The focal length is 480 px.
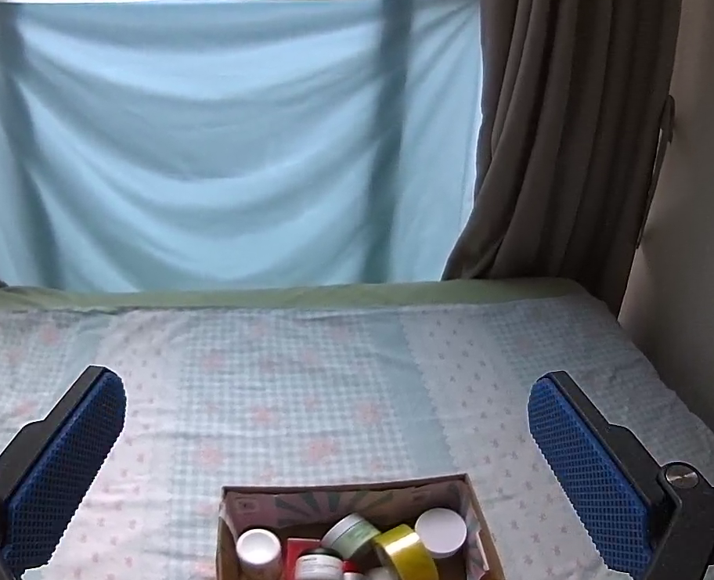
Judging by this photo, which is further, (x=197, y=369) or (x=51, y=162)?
(x=51, y=162)

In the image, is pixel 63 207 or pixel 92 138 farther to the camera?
pixel 63 207

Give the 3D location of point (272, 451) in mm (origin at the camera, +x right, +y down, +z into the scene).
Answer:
(-126, 252, 711)

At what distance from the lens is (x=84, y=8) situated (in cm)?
80.8

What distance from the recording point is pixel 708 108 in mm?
813

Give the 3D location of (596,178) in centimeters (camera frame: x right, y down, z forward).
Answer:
(59.1, -25.8, 105.4)

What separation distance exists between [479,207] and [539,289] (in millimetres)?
255

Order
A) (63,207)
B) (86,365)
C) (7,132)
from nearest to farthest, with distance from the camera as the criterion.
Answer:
1. (86,365)
2. (7,132)
3. (63,207)

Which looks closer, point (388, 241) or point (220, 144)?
point (220, 144)

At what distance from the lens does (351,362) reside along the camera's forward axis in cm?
88.2

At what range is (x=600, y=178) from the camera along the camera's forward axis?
41.54 inches

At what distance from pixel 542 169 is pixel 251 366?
72.1 cm

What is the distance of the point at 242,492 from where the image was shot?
553 mm

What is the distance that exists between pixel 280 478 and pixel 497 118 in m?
0.804

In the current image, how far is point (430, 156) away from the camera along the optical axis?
3.817ft

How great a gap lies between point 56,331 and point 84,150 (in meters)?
0.451

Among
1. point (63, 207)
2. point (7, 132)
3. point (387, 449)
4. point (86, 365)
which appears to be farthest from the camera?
point (63, 207)

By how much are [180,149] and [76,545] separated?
2.852 ft

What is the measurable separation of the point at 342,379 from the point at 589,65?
81.9 cm

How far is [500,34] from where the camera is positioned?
854 millimetres

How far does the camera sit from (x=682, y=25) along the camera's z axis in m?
0.818

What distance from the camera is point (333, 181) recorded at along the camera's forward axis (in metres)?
1.156

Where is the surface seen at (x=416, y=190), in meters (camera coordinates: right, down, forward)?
(0.153, -0.253, 1.211)
